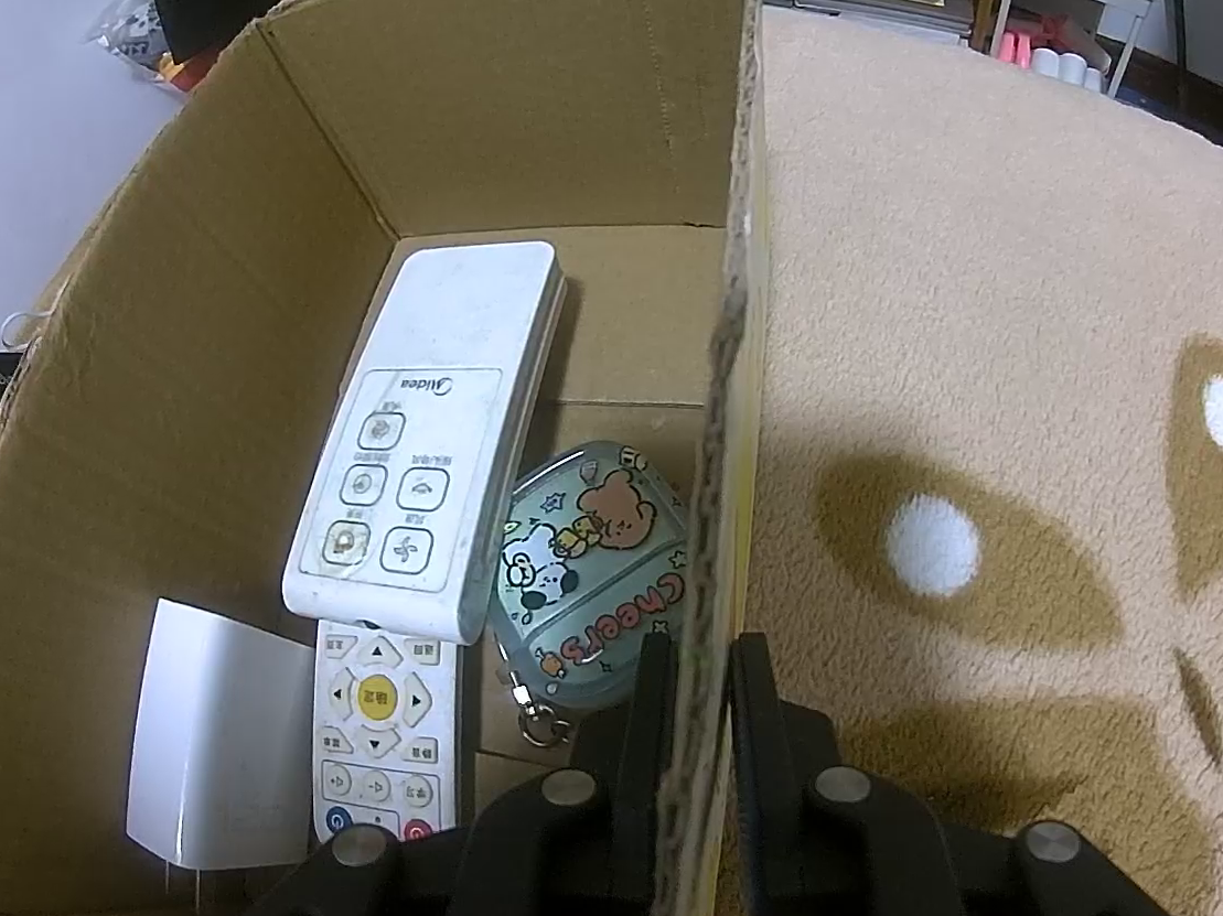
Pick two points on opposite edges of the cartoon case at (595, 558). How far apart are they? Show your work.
Actual span ≈ 6.6 cm
Opposite edges: (565, 720), (617, 442)
Span in pixels = √((617 - 565)² + (720 - 442)²) = 283 px
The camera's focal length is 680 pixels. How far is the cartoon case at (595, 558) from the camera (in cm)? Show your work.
Depth = focal length × actual span / span in pixels = 680 × 6.6 / 283 = 15.9 cm
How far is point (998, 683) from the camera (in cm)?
16.1
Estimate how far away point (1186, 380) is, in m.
0.193
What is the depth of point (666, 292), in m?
0.208
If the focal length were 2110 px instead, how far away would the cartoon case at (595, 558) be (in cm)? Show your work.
Depth = focal length × actual span / span in pixels = 2110 × 6.6 / 283 = 49.2 cm
